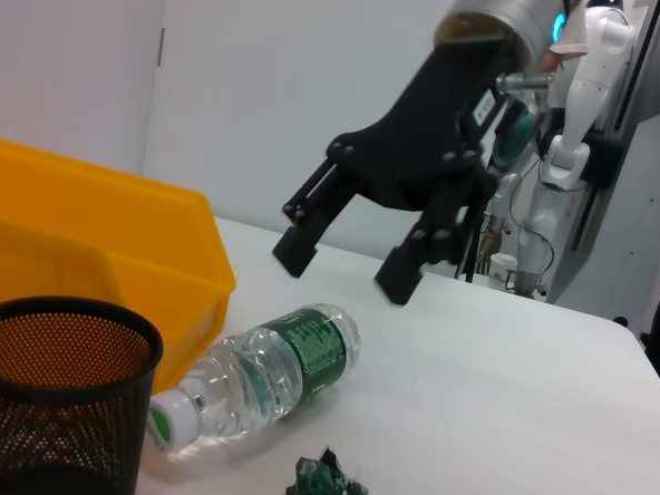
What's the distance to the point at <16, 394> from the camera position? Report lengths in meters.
The estimated depth of the point at <16, 394> from the camera is 0.258 meters.

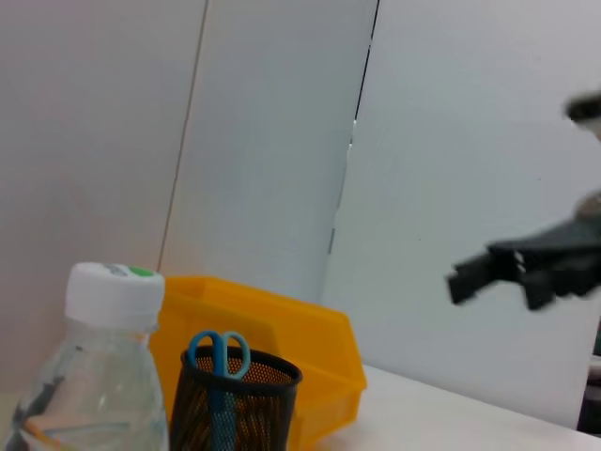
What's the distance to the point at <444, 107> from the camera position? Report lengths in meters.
The estimated depth of the point at <444, 107> from the camera is 0.867 meters.

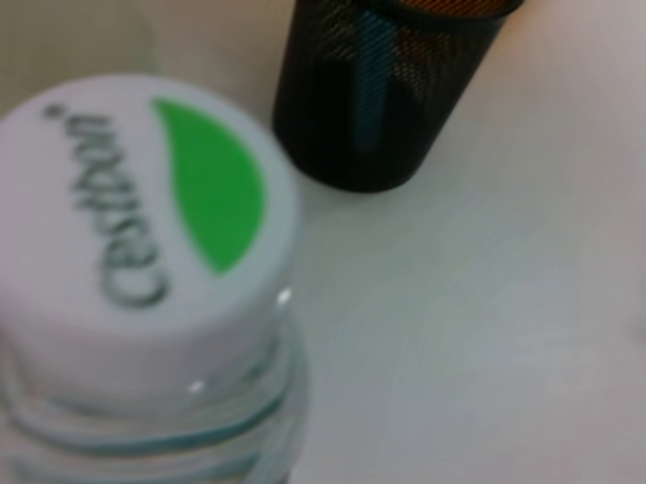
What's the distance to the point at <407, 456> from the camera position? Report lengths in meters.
The estimated depth of the point at <407, 456> from the camera is 0.233 meters.

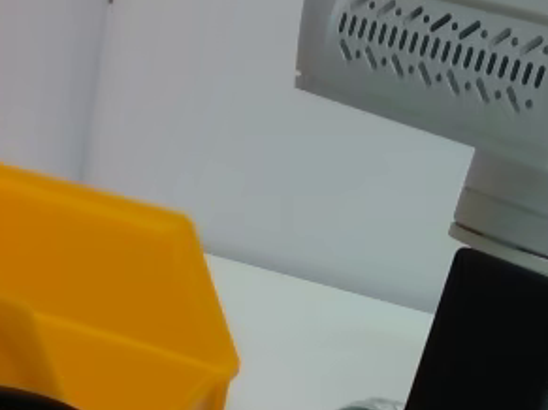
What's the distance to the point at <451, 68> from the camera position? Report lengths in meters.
The estimated depth of the point at <451, 68> from the camera is 0.272 meters.

